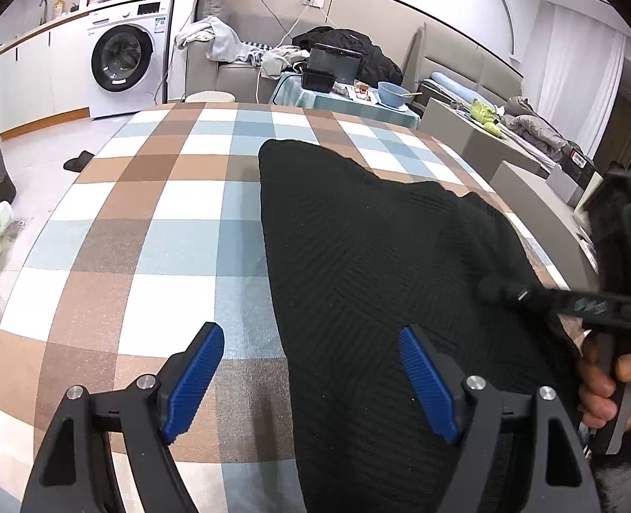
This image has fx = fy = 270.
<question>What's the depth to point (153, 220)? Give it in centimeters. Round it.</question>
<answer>That's 22 cm.</answer>
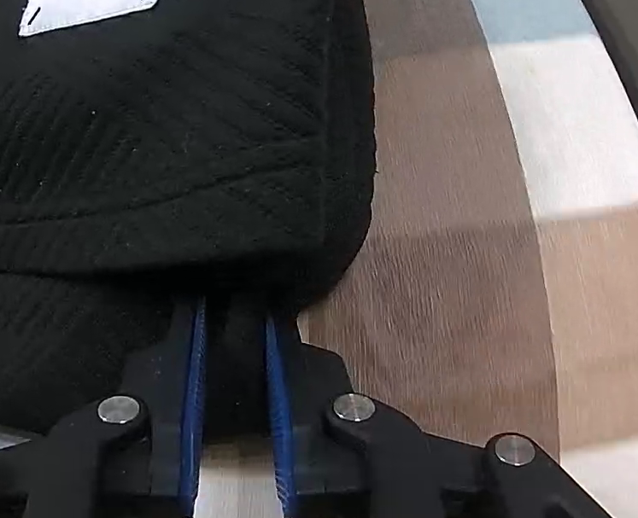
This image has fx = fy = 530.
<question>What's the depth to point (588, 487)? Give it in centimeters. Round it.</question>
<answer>That's 11 cm.</answer>
